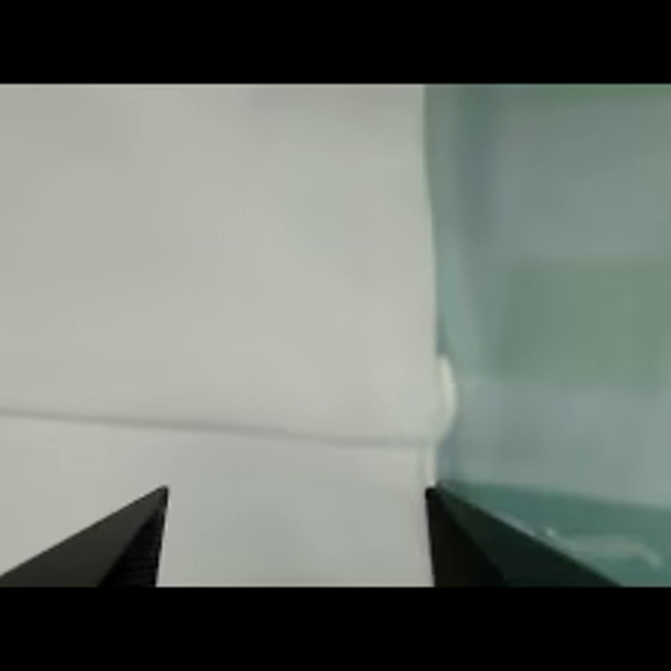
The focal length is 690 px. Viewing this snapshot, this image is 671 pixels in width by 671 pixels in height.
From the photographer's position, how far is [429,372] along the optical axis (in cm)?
21.5

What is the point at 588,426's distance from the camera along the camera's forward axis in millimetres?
201

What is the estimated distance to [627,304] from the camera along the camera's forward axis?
0.180 m

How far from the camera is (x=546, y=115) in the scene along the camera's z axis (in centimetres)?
16.8

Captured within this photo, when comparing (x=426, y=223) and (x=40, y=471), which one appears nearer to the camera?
(x=426, y=223)

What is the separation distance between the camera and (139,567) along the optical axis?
0.554 feet

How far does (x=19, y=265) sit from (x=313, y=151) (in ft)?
0.456

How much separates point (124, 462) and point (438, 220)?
0.182 m

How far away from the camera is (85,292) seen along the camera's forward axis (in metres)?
0.264

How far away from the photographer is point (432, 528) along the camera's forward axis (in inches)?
7.43

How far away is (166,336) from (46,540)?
172mm

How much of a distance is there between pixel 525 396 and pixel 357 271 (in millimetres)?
63

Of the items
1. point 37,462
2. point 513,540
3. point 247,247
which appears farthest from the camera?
point 37,462

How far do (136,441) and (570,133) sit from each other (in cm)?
20.5

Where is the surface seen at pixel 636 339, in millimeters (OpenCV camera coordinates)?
(92, -9, 183)

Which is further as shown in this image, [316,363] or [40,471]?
[40,471]

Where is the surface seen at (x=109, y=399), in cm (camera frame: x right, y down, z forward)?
(-7.6, 1.1, 28.8)

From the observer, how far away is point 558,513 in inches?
8.75

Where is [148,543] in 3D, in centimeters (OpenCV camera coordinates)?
(-3.6, 4.3, 17.4)

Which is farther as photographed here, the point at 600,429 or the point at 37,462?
the point at 37,462

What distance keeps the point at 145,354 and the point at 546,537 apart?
0.522 ft

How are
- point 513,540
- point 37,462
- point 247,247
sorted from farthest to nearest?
point 37,462, point 247,247, point 513,540

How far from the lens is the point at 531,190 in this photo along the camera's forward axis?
17.7 centimetres
